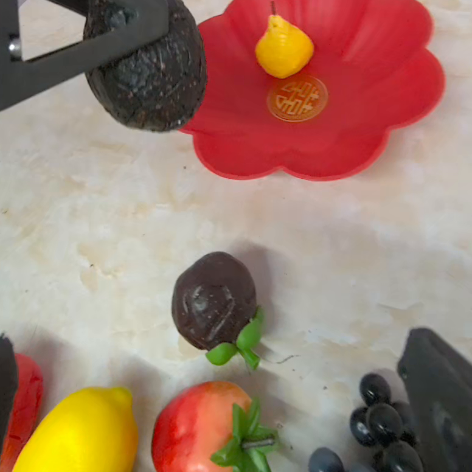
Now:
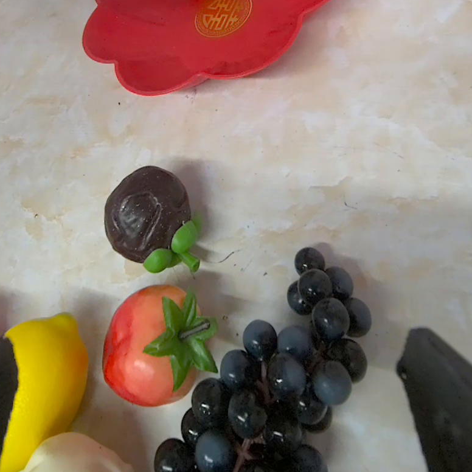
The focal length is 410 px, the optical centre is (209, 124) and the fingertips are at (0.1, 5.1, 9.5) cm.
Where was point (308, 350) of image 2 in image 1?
out of view
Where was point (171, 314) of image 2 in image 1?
[238, 422]
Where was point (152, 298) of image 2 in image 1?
[219, 399]
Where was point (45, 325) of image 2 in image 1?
[104, 398]
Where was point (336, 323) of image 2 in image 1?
out of view
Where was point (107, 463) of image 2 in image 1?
out of view
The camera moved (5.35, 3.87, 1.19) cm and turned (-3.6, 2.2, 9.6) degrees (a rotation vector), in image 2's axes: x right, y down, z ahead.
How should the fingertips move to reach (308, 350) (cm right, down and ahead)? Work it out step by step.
In image 1: out of view, so can't triangulate
Estimated depth ≈ 20.4 cm
Right of the camera ≈ 5.0 cm
Down from the camera ≈ 10.5 cm
Offset = (right, down, depth) − fingertips = (5.0, 10.5, 20.4) − (0.1, 5.1, 9.5) = (4.9, 5.4, 10.9) cm
If I closed now, would that point be between the fingertips? no
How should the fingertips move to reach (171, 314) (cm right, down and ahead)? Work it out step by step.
In image 1: (238, 422)
Lens distortion: small
Without the rotation = (238, 422) rotated by (3.6, -2.2, -9.6) degrees = (266, 376)
Parallax in x = 266 − 171 = 95 px
Pixels from centre = 266 − 209 = 57 px
Depth = (focal length × move right − pixels from centre × move ahead) ÷ parallax = (410 × 5.35 − 57 × 1.19) ÷ 95 = (2193.5 − 67.83) ÷ 95 = 2125.67 ÷ 95 = 22.4 cm
Right of the camera ≈ -2.1 cm
Down from the camera ≈ 9.6 cm
Offset = (right, down, depth) − fingertips = (-2.1, 9.6, 22.4) − (0.1, 5.1, 9.5) = (-2.2, 4.5, 12.9) cm
If I closed now, would that point be between the fingertips? no
